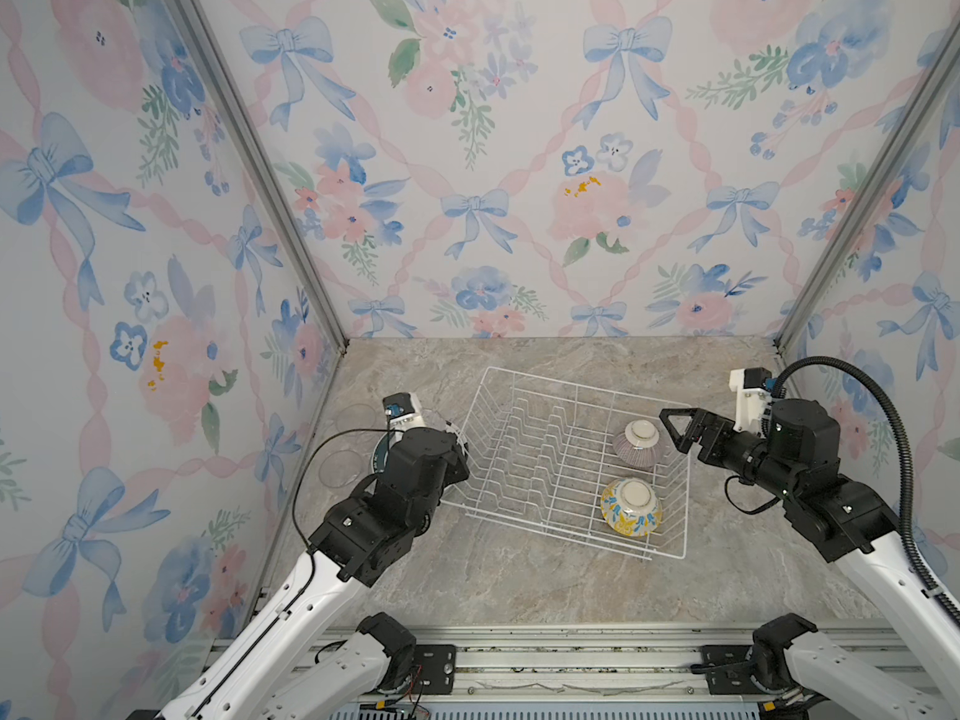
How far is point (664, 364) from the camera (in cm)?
117.7
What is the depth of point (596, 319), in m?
1.22
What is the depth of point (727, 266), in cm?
109.4
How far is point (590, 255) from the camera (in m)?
1.06
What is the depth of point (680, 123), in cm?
85.0
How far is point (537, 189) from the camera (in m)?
0.95
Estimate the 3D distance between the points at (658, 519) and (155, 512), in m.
0.80
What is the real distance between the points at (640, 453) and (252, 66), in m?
0.98
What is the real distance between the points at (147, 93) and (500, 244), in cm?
61.8
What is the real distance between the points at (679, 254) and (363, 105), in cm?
70.6
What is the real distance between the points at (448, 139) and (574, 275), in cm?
39.9
